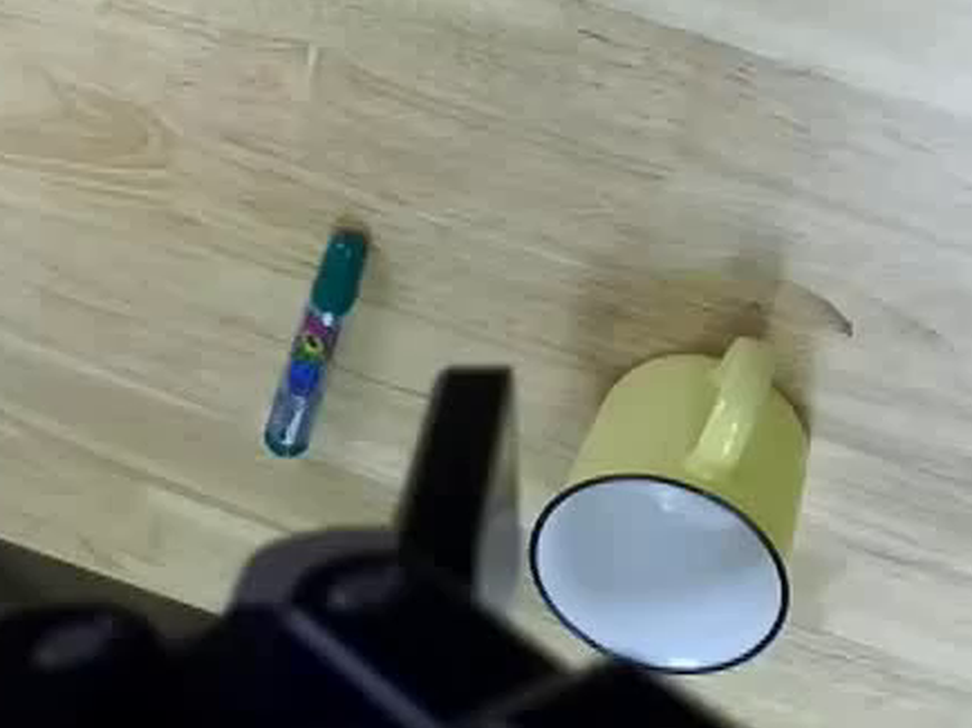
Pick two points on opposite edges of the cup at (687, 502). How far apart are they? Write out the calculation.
Physical span ≈ 8.4 cm
Opposite edges: (565, 487), (796, 516)
Apparent span = √((796 - 565)² + (516 - 487)²) = 233 px
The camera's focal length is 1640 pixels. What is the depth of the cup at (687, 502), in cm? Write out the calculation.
Distance from the camera = focal length × physical span / apparent span = 1640 × 8.4 / 233 = 59.1 cm
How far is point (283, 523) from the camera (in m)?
0.75
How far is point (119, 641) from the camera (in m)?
0.11
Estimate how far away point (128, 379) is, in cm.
72.8
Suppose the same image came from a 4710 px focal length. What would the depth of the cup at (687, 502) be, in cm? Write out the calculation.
Distance from the camera = focal length × physical span / apparent span = 4710 × 8.4 / 233 = 169.8 cm
